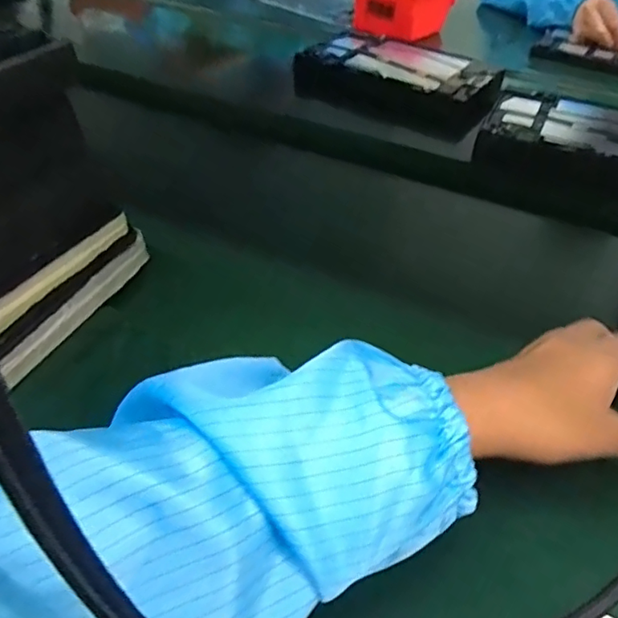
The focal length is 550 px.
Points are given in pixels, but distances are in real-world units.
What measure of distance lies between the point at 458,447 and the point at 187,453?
4.11 inches

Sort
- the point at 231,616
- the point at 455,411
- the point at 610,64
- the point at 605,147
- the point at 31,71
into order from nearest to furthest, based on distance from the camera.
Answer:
the point at 231,616, the point at 455,411, the point at 31,71, the point at 605,147, the point at 610,64

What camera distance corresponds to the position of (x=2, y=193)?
297mm

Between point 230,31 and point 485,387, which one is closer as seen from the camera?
point 485,387

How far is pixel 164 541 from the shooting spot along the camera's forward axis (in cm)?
17.5

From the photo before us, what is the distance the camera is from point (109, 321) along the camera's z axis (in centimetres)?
39.2

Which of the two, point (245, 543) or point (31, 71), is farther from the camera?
point (31, 71)

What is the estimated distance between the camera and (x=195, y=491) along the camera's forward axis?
7.17 inches

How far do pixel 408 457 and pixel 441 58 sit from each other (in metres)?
0.691

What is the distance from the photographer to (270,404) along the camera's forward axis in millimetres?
199

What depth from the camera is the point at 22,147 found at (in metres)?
0.296

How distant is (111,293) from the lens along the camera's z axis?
38.6 cm

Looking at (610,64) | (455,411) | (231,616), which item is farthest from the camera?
(610,64)

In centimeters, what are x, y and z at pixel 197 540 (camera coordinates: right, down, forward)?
(-3.5, 7.5, 17.8)

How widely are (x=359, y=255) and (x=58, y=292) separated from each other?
1.630 ft

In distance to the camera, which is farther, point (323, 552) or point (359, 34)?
point (359, 34)

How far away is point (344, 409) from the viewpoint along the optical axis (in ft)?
0.662

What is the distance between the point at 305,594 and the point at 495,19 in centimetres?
112.5

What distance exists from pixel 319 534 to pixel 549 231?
81.2 centimetres

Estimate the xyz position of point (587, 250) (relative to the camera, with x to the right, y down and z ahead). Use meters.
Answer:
(0.456, -0.095, 0.861)

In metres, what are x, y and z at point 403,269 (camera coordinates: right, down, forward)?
(0.144, -0.060, 0.819)

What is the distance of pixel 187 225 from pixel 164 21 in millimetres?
910

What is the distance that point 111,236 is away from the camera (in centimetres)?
37.3
